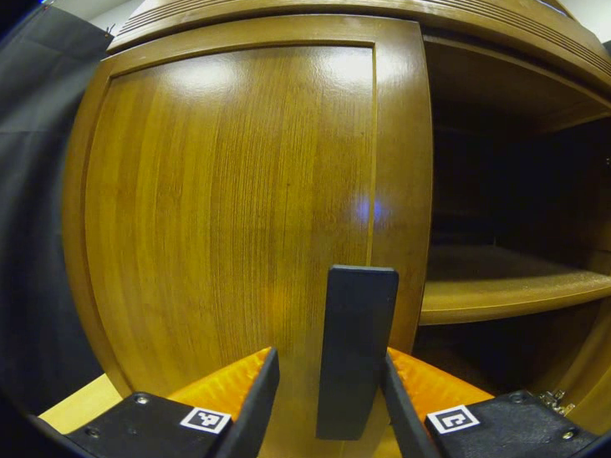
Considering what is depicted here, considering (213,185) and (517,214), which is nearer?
(213,185)

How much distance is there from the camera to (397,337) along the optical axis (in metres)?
0.139

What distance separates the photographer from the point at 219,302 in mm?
151

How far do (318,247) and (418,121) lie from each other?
97mm

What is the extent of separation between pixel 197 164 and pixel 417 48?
0.515ft

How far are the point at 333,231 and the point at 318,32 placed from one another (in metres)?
0.142

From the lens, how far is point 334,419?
11.6 cm

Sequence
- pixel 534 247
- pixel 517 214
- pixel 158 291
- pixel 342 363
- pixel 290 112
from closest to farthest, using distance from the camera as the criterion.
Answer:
pixel 342 363 → pixel 290 112 → pixel 158 291 → pixel 534 247 → pixel 517 214

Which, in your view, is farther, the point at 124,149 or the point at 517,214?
the point at 517,214

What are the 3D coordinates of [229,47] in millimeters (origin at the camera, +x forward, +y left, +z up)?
(131, 54, 133)

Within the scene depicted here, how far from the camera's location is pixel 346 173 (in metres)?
0.135

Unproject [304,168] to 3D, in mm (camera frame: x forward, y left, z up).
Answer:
(137, 1, 36)

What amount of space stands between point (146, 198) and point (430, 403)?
0.626 feet

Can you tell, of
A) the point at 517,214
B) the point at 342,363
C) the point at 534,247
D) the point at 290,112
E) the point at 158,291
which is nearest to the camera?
the point at 342,363

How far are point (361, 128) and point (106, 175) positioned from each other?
177mm

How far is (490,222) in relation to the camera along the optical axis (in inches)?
16.09

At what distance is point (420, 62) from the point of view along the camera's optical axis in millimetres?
121

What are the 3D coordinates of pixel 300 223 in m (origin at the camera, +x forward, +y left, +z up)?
(0.141, 0.003, 0.003)

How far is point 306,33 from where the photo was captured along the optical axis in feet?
0.411

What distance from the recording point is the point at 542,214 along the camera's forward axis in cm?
28.6

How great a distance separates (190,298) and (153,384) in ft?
0.414

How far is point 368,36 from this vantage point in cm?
12.2

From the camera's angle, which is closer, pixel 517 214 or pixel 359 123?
pixel 359 123
